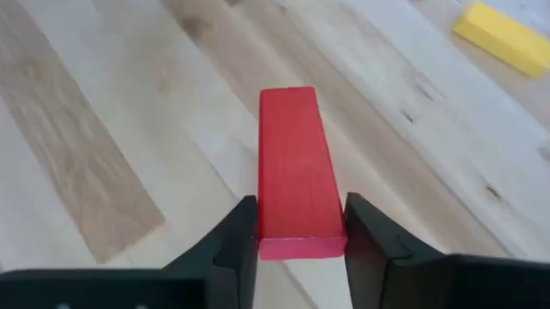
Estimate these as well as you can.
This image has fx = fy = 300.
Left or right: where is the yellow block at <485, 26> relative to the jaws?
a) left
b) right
b) right
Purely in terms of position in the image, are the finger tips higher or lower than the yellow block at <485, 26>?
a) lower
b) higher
a) lower
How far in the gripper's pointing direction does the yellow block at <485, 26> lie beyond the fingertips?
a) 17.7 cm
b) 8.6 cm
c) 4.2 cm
a) 17.7 cm
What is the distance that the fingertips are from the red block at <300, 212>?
1.1 cm
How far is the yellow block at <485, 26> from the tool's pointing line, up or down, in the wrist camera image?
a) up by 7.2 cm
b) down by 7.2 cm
a) up by 7.2 cm
